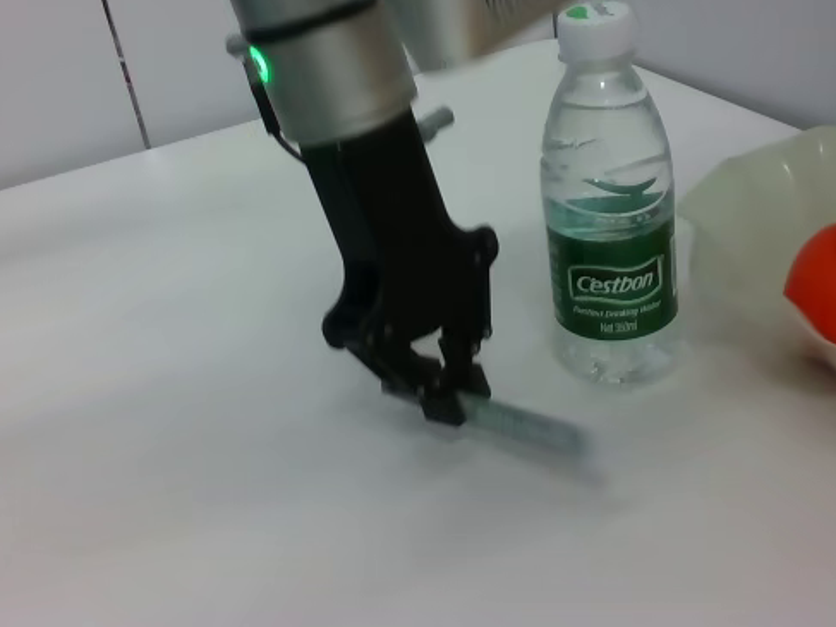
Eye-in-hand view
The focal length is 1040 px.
Considering only width, is the bottle narrow enough to pass between fingers opened to 80 millimeters? -> yes
right or left: where does the bottle have to go to get to the fruit plate @ column 764, row 201? -> right
